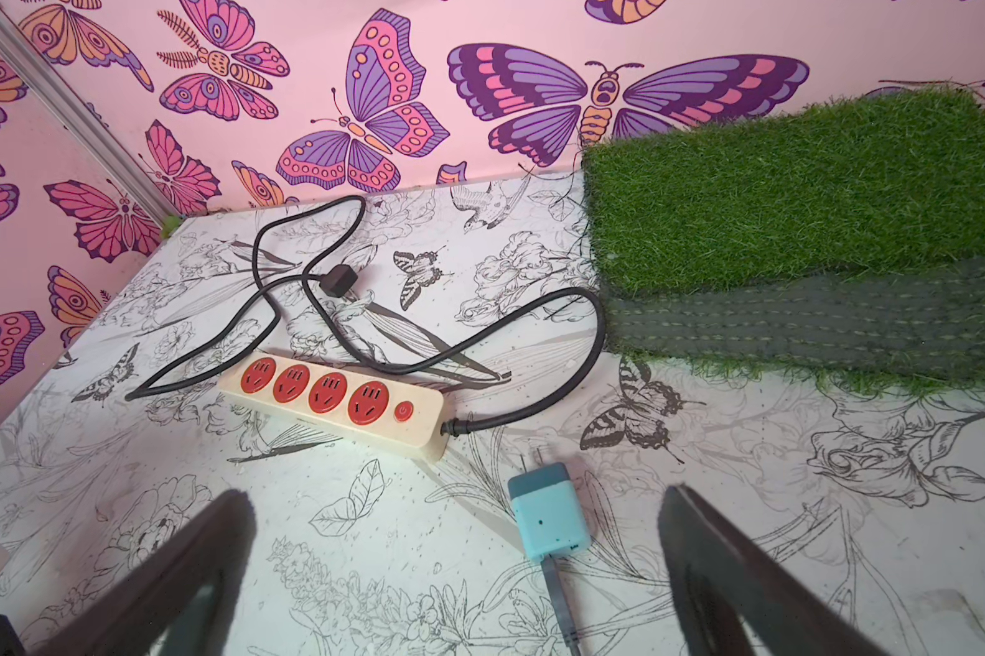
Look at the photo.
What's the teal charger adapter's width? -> 0.041 m
